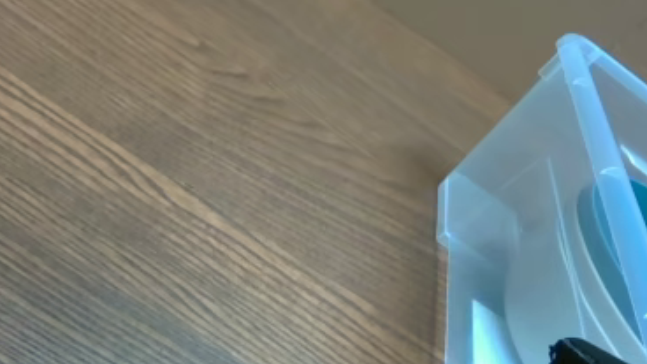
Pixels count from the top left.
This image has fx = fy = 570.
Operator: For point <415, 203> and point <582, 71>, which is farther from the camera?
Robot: point <415, 203>
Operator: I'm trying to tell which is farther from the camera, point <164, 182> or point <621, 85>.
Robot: point <621, 85>
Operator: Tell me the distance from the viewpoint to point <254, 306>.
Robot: 27.5 centimetres
